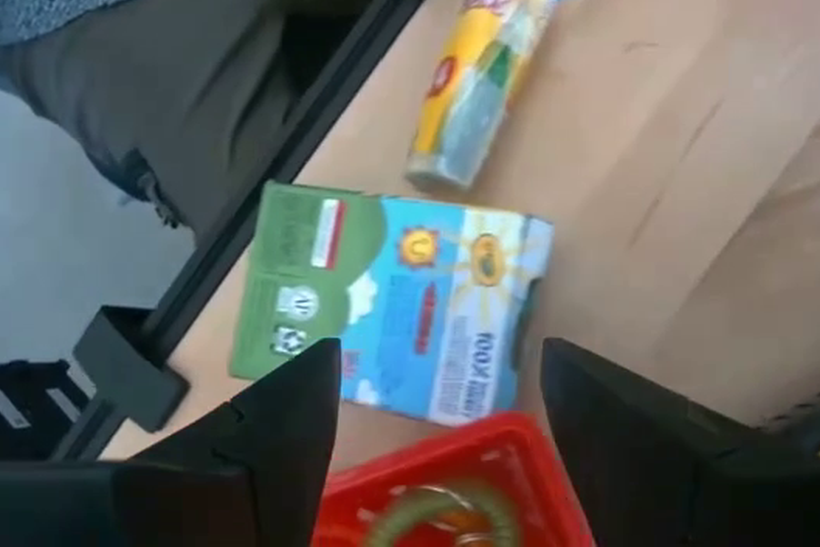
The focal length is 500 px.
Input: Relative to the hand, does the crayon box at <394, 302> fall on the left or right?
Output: Left.
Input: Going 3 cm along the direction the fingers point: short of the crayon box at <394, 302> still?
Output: Yes.
